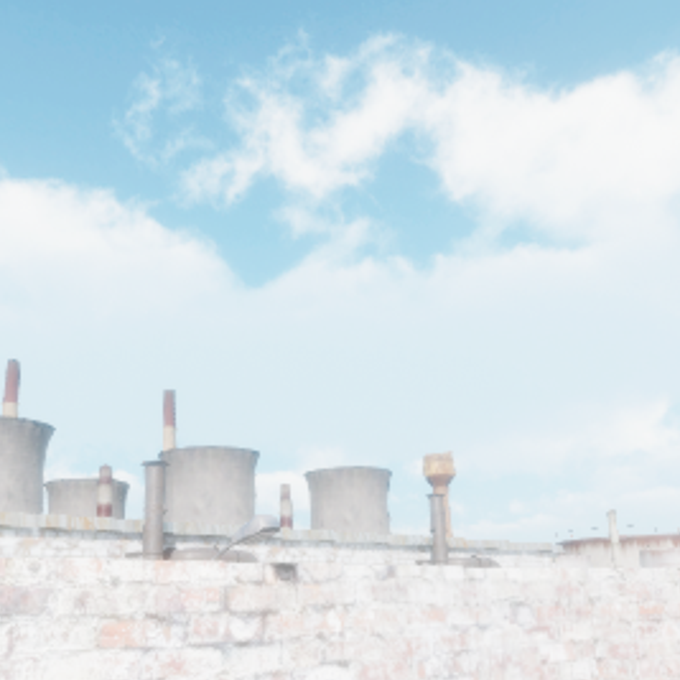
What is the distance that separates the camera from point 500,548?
36.8 meters

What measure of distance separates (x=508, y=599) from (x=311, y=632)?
47.7 inches

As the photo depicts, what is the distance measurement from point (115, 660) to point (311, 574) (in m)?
0.82

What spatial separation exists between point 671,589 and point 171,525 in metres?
22.1

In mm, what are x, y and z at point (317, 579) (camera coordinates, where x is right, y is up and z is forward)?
(-92, -869, 2847)

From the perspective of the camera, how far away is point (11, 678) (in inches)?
78.7

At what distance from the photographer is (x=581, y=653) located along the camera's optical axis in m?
3.95

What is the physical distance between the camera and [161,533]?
23.2m

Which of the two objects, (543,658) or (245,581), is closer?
(245,581)

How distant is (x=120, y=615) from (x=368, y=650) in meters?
1.05

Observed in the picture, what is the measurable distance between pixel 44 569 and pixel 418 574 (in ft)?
5.26

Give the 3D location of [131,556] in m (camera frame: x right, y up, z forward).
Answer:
(-6.27, -6.58, 23.41)

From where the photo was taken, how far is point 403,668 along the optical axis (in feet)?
10.00

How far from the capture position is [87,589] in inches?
87.1

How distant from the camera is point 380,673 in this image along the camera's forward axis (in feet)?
9.69

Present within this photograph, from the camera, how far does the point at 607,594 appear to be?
13.3ft

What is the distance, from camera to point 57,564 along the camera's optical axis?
217cm

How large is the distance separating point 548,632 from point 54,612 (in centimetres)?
249

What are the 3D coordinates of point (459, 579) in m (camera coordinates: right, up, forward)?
(0.49, -1.03, 3.42)
